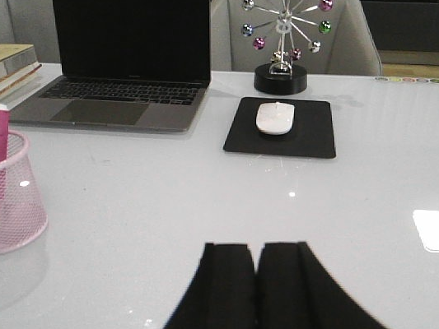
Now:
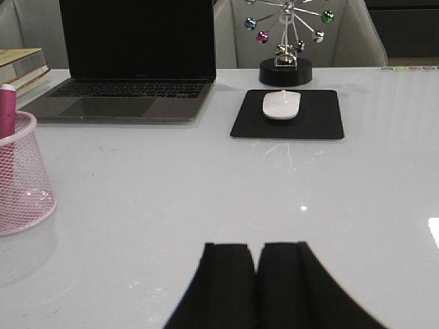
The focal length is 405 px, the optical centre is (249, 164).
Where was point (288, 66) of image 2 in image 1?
[283, 74]
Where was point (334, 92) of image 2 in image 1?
[328, 104]
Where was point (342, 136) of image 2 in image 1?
[334, 154]
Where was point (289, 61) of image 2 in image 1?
[284, 69]
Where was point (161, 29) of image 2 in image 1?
[157, 31]
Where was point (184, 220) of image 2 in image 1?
[175, 244]
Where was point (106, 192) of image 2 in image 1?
[98, 209]
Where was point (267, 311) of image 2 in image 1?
on the gripper
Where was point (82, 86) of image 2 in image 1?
[74, 86]
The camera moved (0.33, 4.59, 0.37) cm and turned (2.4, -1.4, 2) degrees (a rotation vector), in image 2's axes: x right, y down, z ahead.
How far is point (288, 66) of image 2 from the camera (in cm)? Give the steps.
Same point in image 1: (283, 74)
Lens distortion: small
With the camera's turn undone = (283, 74) rotated by (-2.4, 1.4, -2) degrees = (290, 90)
Parallax in y = 90 - 66 = 24 px
Pixels from centre = 90 - 164 = -74 px
Depth = (focal length · move down - pixels from centre · move ahead) / parallax = (405 · 4.59 - (-74) · 0.37) / 24 = (1858.95 - (-27.38)) / 24 = 1886.33 / 24 = 78.6 cm
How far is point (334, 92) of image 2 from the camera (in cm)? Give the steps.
Same point in image 1: (328, 104)
Lens distortion: small
With the camera's turn undone = (328, 104) rotated by (-2.4, 1.4, -2) degrees = (336, 118)
Parallax in y = 118 - 92 = 26 px
Pixels from centre = 118 - 164 = -46 px
Depth = (focal length · move down - pixels from centre · move ahead) / parallax = (405 · 4.59 - (-46) · 0.37) / 26 = (1858.95 - (-17.02)) / 26 = 1875.97 / 26 = 72.2 cm
